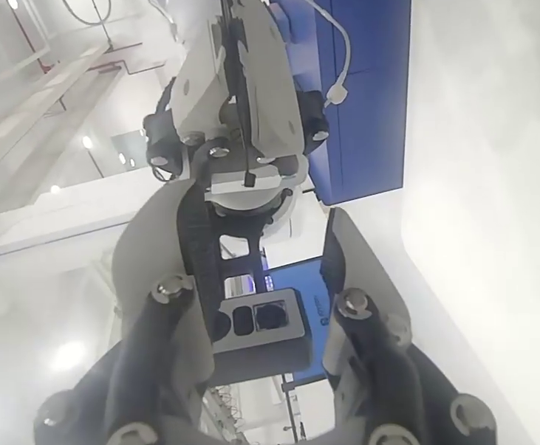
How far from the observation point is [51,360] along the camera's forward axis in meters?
4.35

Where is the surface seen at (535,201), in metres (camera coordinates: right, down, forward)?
(0.311, -0.024, 0.405)

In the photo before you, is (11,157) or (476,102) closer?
(476,102)

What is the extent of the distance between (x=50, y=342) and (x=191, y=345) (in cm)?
545.2

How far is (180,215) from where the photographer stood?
11.0 centimetres

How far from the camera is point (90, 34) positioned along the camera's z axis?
7.55 meters

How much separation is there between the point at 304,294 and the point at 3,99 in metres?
6.67

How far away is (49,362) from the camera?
14.146ft

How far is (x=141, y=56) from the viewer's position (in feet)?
24.21

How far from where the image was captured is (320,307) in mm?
3803

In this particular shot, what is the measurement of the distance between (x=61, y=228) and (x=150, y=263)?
18.099 ft

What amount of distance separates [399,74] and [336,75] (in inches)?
4.95

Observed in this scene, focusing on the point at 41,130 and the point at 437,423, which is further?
the point at 41,130

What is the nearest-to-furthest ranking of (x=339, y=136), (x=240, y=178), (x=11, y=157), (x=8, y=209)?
(x=240, y=178) < (x=339, y=136) < (x=8, y=209) < (x=11, y=157)

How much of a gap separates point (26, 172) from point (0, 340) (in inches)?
116.03

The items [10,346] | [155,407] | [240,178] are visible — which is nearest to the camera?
[155,407]

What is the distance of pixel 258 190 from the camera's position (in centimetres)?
20.0

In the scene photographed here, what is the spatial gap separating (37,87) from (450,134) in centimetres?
854.2

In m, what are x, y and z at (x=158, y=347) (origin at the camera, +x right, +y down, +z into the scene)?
(-0.025, 0.028, 0.078)

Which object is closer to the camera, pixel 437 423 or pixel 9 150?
pixel 437 423

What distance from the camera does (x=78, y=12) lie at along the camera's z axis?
7.01 meters

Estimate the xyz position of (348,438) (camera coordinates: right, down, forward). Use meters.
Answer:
(0.014, 0.039, 0.063)

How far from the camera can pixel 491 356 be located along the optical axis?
0.58 metres
